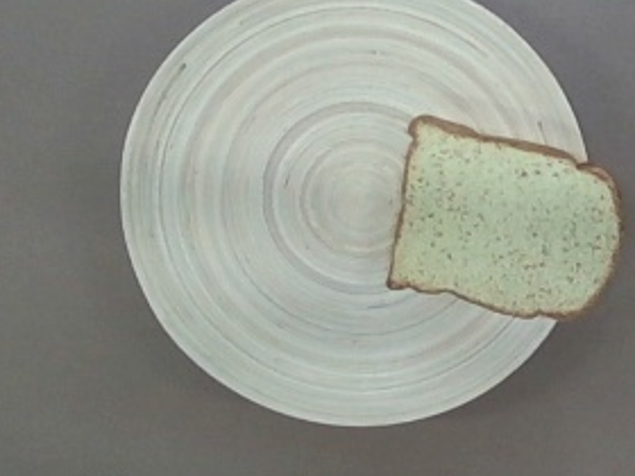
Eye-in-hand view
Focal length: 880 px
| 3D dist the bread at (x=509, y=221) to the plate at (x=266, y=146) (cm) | 17 |
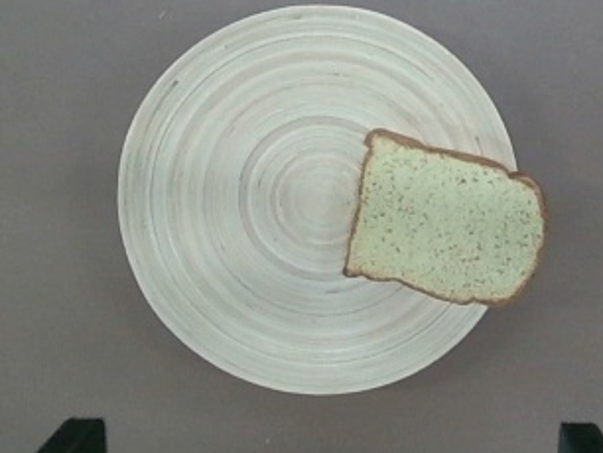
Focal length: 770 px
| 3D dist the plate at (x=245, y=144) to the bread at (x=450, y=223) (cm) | 17 |
